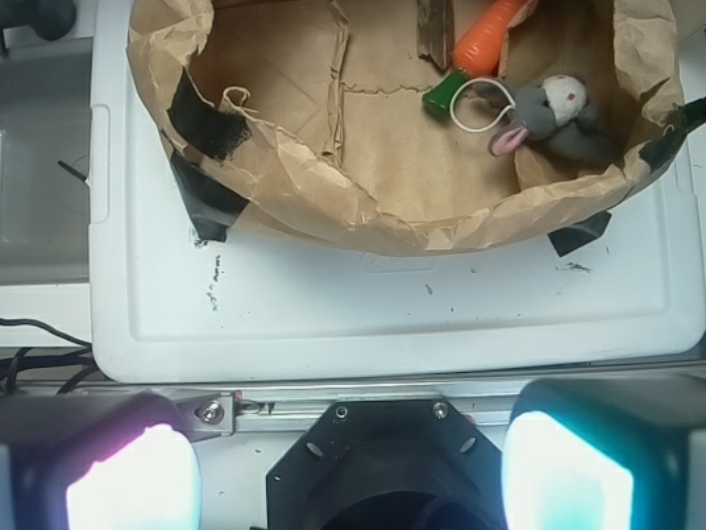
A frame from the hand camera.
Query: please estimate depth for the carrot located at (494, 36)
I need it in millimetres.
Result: 265 millimeters.
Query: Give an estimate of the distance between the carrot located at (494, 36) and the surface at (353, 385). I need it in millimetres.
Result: 235 millimeters.
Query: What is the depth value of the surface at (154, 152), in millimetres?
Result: 283 millimeters.
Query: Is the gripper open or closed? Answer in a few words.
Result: It is open
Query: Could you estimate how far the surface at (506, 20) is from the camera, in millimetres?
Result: 265 millimeters.
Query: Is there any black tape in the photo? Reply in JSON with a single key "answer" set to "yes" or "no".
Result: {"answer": "yes"}
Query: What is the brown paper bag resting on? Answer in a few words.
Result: A white plastic lid
